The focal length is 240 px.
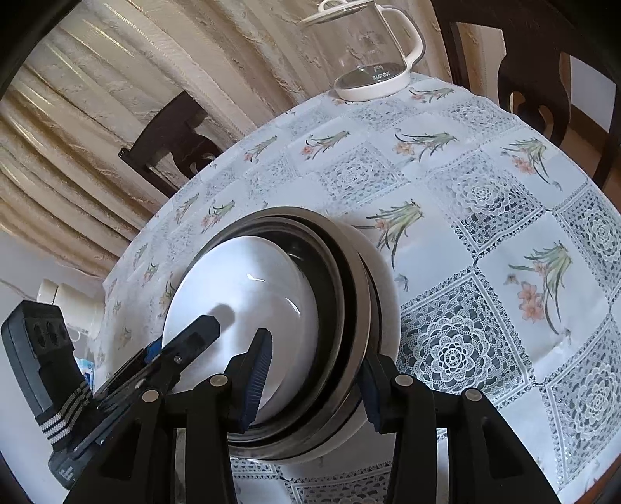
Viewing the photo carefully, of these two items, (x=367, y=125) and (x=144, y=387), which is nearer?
(x=144, y=387)

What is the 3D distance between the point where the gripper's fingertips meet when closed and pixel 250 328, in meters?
0.050

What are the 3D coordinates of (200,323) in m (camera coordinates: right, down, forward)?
(-0.073, 0.033, 0.142)

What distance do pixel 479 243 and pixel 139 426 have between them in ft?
0.749

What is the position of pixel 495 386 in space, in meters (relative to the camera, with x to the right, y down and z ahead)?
(0.120, 0.075, 0.109)

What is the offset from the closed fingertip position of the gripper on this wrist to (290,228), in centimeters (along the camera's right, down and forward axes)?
(-1.4, -6.3, 1.3)

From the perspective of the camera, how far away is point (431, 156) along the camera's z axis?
21.2 centimetres

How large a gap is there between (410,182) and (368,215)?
0.057m

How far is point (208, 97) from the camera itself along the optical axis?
464 mm

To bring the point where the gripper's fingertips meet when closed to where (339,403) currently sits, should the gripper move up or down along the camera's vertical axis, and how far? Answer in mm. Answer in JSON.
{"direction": "down", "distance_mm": 20}

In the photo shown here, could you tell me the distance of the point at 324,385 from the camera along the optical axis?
0.097 m

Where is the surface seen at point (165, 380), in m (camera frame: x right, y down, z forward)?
(-0.081, 0.060, 0.104)

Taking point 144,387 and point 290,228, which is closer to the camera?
point 144,387

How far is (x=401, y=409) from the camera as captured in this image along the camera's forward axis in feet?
0.214

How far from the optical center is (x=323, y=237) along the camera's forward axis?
0.131 meters

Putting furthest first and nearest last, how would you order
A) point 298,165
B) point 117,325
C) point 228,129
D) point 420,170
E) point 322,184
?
point 228,129 → point 117,325 → point 298,165 → point 322,184 → point 420,170

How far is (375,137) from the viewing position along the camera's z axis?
26.6cm

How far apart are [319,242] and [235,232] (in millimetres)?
75

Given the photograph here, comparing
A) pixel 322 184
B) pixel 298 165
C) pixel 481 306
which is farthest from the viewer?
pixel 298 165

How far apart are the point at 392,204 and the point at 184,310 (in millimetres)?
201

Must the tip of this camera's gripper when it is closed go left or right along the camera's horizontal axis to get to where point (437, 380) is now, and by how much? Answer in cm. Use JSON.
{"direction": "right", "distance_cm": 8.2}

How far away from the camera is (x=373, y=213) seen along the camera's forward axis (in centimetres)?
21.7

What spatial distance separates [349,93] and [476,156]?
10.12 inches

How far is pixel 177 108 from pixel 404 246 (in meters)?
0.765

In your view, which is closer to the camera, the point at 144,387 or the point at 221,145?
the point at 144,387

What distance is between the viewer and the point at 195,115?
1.916 ft

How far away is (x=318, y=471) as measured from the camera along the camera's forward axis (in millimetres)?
133
